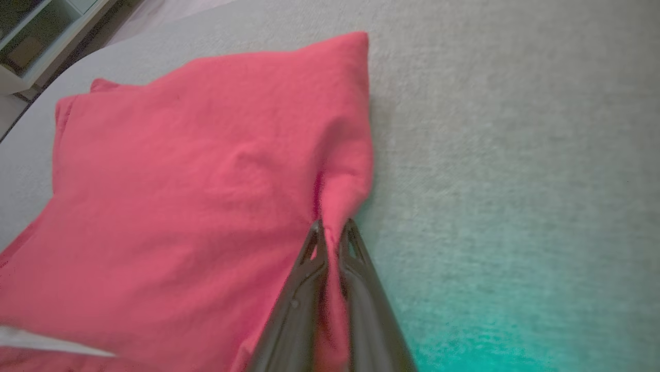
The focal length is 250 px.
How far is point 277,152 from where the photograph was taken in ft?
0.310

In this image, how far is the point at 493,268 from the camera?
0.083 meters

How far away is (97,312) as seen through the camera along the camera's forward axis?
0.309ft

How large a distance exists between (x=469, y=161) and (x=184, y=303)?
0.119 metres

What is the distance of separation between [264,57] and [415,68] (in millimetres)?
74

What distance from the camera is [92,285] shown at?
0.099 m

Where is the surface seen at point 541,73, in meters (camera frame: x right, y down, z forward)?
(0.091, -0.057, 0.105)

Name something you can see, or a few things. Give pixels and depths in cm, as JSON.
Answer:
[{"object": "red cloth", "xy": [196, 196], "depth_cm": 9.7}]

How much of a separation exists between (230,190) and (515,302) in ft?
0.337

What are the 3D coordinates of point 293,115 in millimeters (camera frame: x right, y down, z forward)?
(-14, -34, 95)

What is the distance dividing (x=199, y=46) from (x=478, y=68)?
224 millimetres

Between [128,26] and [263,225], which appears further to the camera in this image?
[128,26]

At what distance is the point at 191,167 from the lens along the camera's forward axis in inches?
4.01

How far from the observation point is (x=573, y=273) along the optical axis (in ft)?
0.249

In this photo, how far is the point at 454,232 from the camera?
0.091m

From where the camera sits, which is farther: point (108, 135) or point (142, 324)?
point (108, 135)

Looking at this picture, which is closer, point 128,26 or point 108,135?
point 108,135

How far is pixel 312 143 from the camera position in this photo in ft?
0.301
